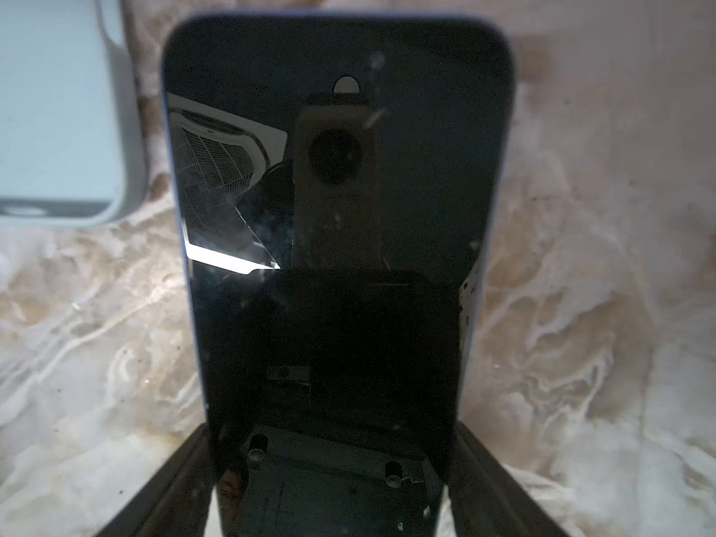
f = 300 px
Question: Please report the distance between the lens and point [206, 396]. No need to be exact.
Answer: about 8 cm

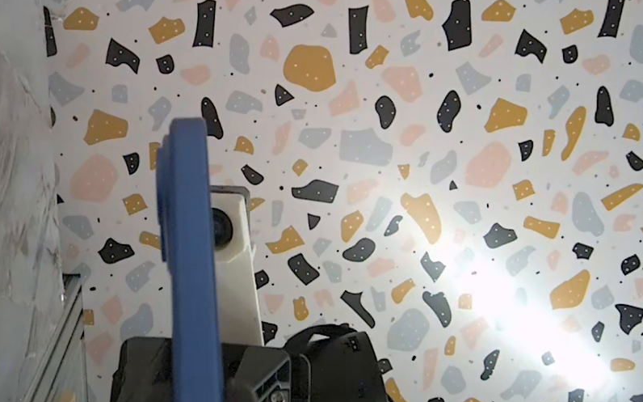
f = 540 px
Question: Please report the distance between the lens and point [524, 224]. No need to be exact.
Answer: about 80 cm

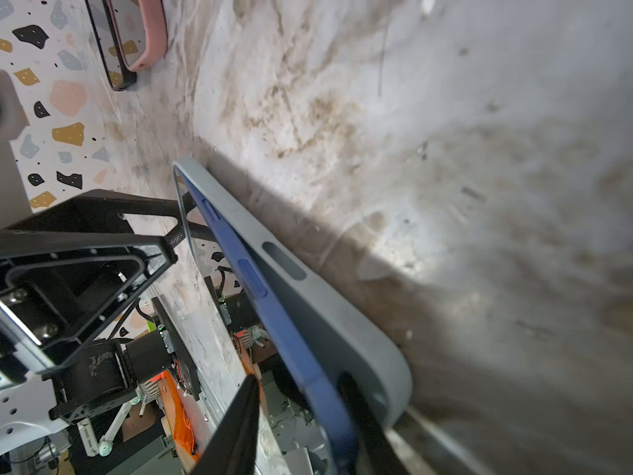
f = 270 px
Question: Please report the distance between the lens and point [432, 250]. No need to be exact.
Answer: about 6 cm

